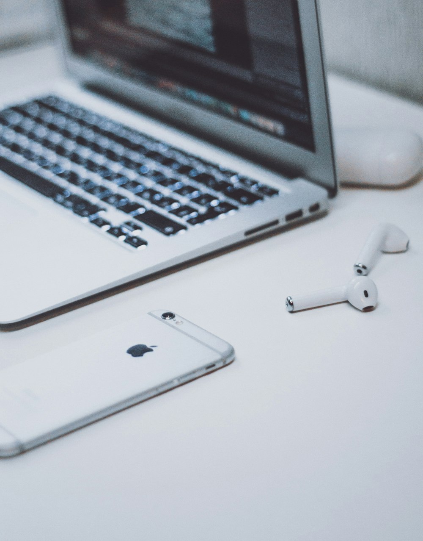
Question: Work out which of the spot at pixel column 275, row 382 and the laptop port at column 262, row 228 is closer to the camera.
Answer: spot at pixel column 275, row 382

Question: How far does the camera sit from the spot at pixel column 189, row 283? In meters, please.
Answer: 0.487

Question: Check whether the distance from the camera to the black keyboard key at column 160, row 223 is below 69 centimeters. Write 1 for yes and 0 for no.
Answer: 1

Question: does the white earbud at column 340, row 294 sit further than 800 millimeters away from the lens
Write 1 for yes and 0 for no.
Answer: 0

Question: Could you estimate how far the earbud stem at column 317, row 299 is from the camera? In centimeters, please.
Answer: 46.1

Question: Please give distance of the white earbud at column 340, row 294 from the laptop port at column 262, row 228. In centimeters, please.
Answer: 6.4

